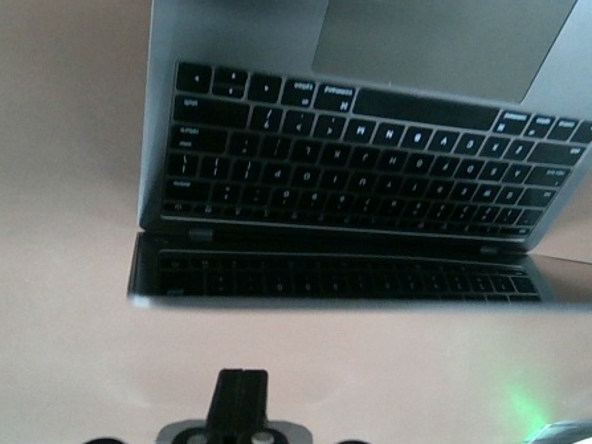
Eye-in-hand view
[request] Verify: the surface at [342, 106] has smaller depth from the camera than the surface at [435, 265]. (yes/no)
[reply] Yes.
[request] How far does the camera sit from the laptop near [376, 147]? Report lengths in centimetres. Tell me briefly.
[reply] 31.6 centimeters.
[request] Work out whether the surface at [321, 435] or the surface at [499, 122] is the more distant one. Tell me briefly.
[reply] It's the surface at [321, 435].
[request] Which lies at the greater depth: the surface at [306, 416] or the surface at [429, 118]? Tell me briefly.
[reply] That would be the surface at [306, 416].
